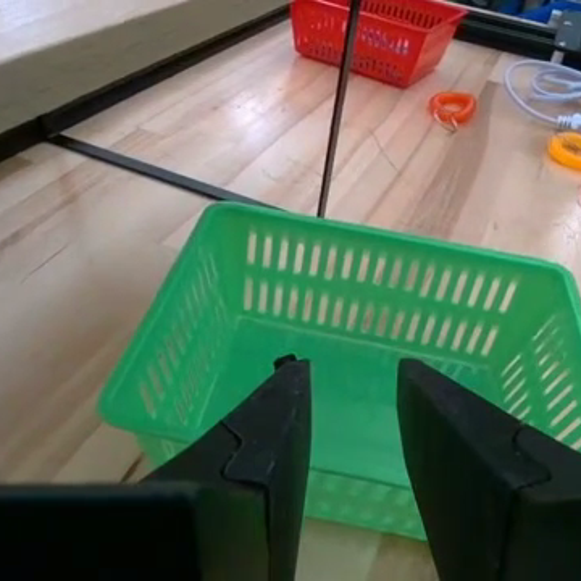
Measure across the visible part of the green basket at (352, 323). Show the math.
Real size: about 11.4 cm
Edge pixels: (351, 525), (409, 236)
Size in the image = sqrt((409 - 351)^2 + (525 - 236)^2) = 295 px
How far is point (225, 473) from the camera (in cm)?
6.1
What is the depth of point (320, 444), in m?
0.212
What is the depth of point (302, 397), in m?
0.087
